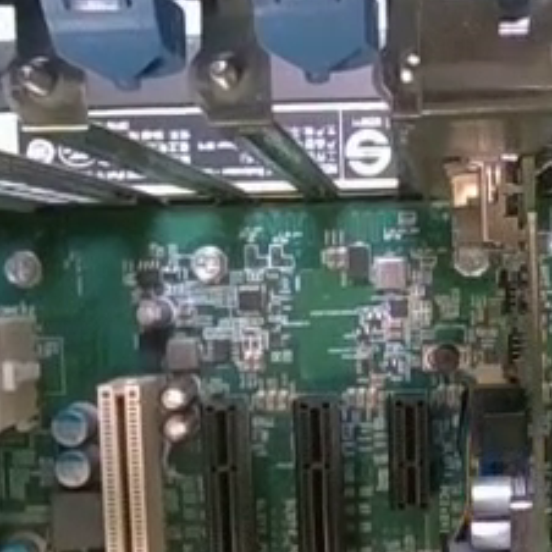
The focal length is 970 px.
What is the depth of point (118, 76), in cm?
9.8
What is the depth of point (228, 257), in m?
0.21
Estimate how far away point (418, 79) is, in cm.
10.4
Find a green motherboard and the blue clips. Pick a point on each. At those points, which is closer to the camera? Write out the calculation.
Green motherboard: pixel (348, 330), depth: about 21.6 cm
Blue clips: pixel (311, 1), depth: about 9.1 cm
Depths: 9.1 < 21.6
Closer to the camera: blue clips
